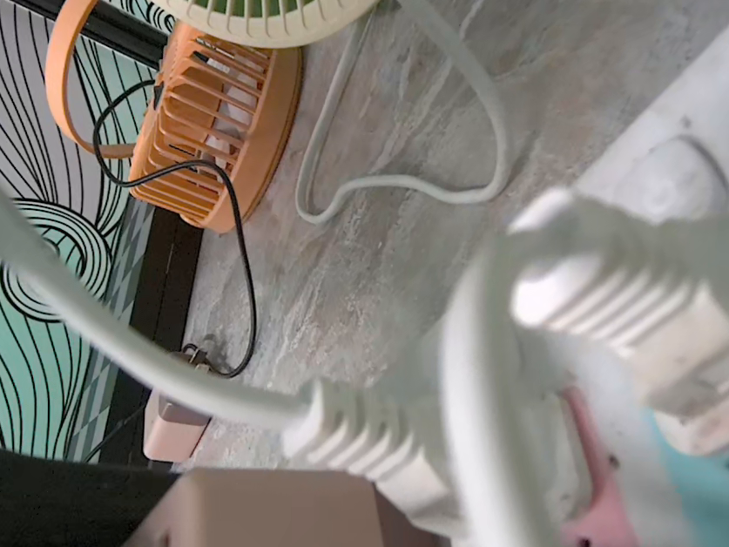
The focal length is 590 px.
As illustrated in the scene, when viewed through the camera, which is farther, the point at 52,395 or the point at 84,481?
the point at 52,395

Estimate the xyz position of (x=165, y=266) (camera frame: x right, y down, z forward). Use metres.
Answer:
(-0.147, -0.003, 0.459)

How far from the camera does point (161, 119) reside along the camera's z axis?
0.36m

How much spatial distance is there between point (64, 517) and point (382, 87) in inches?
8.08

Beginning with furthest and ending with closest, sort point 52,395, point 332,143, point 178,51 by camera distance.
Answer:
point 52,395 > point 178,51 > point 332,143

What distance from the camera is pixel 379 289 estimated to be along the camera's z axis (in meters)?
0.22

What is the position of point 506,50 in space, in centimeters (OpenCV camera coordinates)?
(4.6, -6.6, 18.8)

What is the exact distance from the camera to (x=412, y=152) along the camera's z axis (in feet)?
0.74

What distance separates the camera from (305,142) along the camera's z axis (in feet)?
1.12

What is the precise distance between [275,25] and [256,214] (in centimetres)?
14.1

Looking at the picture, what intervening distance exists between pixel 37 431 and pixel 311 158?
475 millimetres

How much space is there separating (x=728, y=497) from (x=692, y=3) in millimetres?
102

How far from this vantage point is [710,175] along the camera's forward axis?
8.5cm

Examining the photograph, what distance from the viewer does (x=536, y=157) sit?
6.28 inches

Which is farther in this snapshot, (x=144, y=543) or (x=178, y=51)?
(x=178, y=51)

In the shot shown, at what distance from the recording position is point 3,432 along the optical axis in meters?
0.60

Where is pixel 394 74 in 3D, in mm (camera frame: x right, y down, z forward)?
(15, -80, 259)

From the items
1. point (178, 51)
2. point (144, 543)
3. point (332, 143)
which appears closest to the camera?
point (144, 543)

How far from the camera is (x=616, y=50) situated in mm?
145

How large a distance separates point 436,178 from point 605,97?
0.07 metres

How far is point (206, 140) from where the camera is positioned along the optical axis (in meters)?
0.37

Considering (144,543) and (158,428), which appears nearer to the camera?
(144,543)

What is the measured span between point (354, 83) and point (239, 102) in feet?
0.30
